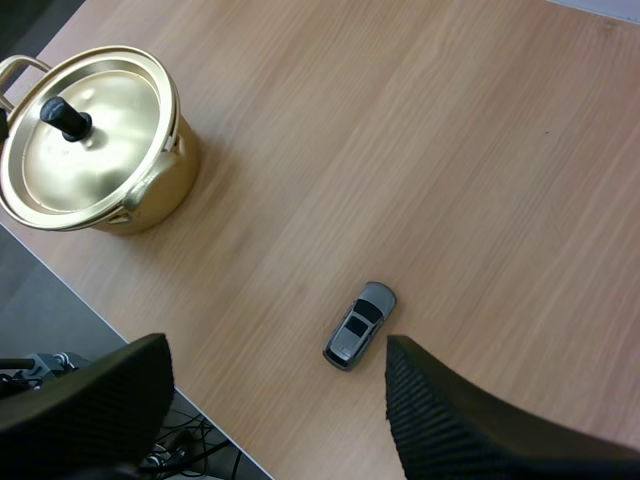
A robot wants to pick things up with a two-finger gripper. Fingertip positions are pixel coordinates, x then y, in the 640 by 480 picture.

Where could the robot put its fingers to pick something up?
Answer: [[335, 308], [389, 345]]

